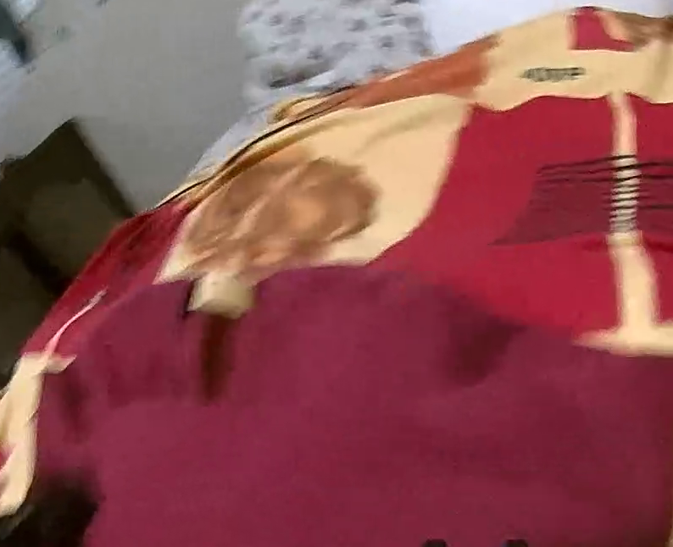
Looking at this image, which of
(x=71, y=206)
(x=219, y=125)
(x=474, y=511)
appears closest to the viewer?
(x=474, y=511)

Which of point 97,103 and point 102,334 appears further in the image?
point 97,103

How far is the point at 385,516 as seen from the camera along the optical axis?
6.21 inches

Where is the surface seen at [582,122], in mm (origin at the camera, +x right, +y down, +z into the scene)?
(173, -124, 355)

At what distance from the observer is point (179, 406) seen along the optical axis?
0.27 metres

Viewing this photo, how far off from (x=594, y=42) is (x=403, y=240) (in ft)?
0.92

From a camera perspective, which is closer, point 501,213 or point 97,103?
point 501,213

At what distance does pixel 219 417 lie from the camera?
24.5cm

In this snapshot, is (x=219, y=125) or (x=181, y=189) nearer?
(x=181, y=189)

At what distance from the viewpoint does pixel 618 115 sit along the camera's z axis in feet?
1.11

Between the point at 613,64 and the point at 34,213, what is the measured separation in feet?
7.46

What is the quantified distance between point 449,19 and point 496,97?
1.229 ft

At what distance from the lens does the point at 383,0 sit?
0.83 metres

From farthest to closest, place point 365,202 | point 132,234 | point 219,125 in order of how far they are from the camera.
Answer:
point 219,125
point 132,234
point 365,202

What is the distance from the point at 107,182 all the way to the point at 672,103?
1.90 metres

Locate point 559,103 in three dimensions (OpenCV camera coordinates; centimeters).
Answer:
(16.5, -14.5, 38.0)

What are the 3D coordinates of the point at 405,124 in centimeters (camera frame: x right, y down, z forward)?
(5.1, -12.7, 43.0)

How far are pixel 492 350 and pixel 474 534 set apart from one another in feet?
0.20

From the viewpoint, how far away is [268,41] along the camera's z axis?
3.114 ft

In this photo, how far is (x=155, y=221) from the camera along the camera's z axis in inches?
25.89

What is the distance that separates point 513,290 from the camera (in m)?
0.20

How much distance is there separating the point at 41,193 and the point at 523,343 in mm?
1867

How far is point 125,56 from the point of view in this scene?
145.9 centimetres
